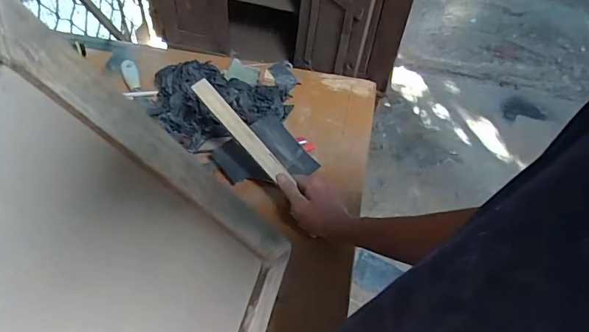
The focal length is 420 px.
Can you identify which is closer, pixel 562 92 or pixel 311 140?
pixel 311 140

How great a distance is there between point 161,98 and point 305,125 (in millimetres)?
277

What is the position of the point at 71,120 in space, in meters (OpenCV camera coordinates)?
(-0.117, -0.024, 0.209)

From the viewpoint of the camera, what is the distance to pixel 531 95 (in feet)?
6.648

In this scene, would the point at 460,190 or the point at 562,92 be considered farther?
the point at 562,92

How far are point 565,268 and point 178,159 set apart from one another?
0.206 metres

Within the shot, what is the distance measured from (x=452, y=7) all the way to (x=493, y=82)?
55.8 cm

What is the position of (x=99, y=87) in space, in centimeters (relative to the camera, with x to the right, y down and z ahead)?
(-10.3, -4.1, 21.0)

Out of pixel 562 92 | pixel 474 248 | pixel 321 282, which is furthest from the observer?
pixel 562 92

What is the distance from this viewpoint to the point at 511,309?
0.708ft

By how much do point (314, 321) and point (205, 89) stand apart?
36.3cm

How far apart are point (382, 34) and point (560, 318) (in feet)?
4.970

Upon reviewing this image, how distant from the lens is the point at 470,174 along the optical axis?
5.604 ft

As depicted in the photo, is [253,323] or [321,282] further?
[321,282]

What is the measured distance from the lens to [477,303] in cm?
23.8

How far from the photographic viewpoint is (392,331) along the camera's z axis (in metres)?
0.329

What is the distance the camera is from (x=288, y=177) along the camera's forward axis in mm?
648

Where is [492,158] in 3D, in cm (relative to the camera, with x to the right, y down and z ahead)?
(76.6, -3.5, 176.1)

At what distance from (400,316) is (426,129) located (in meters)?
1.650

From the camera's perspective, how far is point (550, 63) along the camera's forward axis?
7.007ft

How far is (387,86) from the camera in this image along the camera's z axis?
177.1cm

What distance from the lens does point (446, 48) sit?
2169mm

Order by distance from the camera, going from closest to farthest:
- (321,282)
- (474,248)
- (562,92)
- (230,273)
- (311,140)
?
1. (474,248)
2. (230,273)
3. (321,282)
4. (311,140)
5. (562,92)
